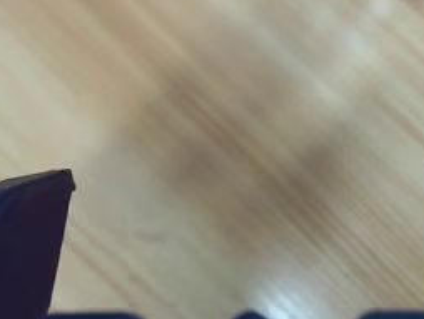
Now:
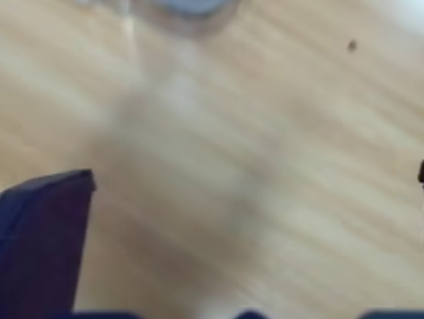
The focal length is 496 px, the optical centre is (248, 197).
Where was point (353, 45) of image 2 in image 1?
out of view
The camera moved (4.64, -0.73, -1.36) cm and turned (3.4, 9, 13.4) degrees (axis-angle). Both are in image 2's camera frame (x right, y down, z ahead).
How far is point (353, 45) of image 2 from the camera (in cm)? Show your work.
In image 1: out of view, so can't triangulate
Depth: about 28.7 cm
